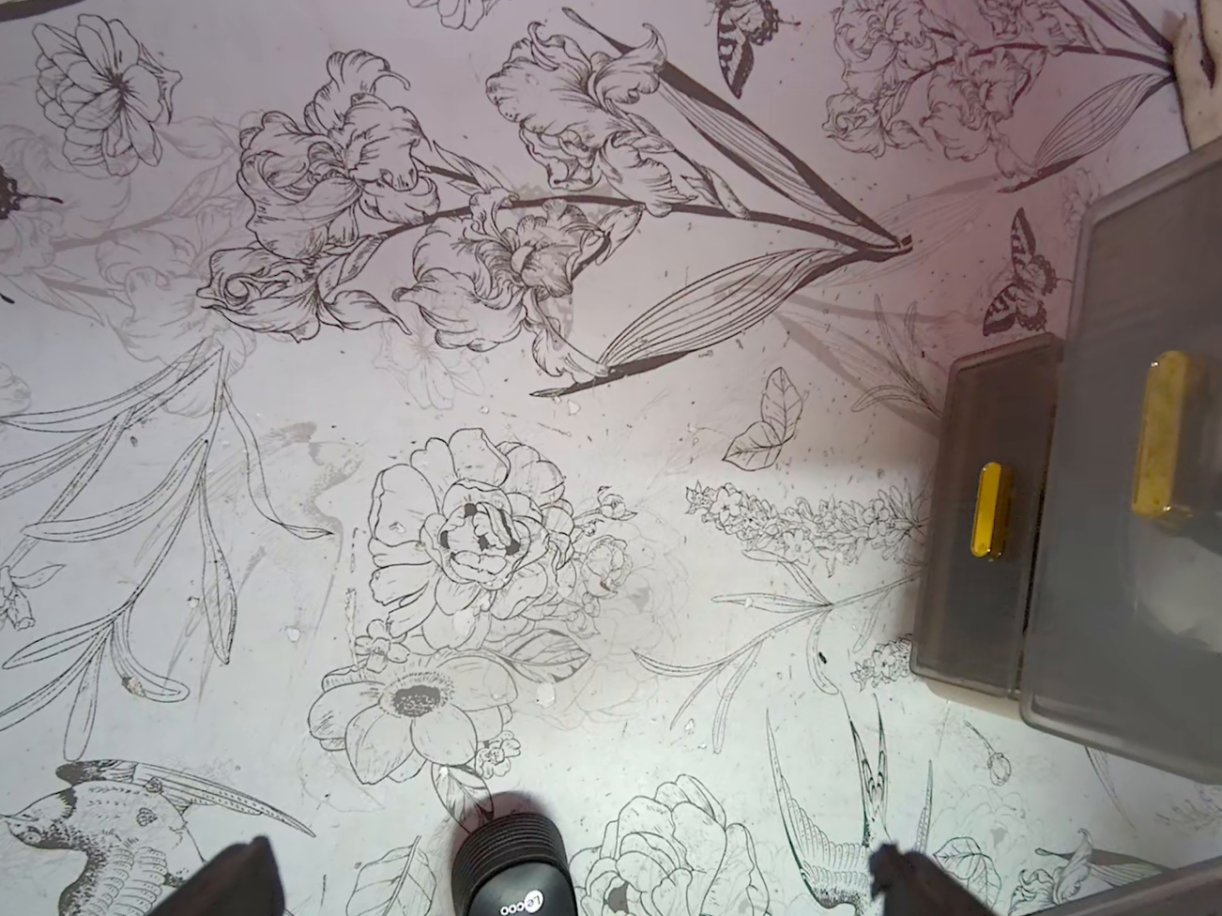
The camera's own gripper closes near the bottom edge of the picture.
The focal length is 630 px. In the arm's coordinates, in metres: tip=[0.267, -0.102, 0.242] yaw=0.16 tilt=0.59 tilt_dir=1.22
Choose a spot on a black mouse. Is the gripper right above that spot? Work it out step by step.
Black mouse: at (510, 873)
Where the gripper would land: (432, 656)
Gap right in the picture ≈ 0.034 m
Gap up in the picture ≈ -0.094 m
Picture right, in the arm's axes = (cos(yaw), sin(yaw)) = (cos(0.16), sin(0.16)) = (0.987, 0.159)
Picture up, in the arm's axes = (-sin(yaw), cos(yaw)) = (-0.159, 0.987)
Move = gap right × picture right + gap up × picture up = 0.034 × (0.987, 0.159) + (-0.094) × (-0.159, 0.987) = (0.049, -0.087) m
Target = tip + move = (0.267, -0.102) + (0.049, -0.087) = (0.316, -0.189) m
Distance to move = √(0.049² + (-0.087)²) = 0.100 m
Lined up (within 0.02 m)? 0.100 ≥ 0.02, so no
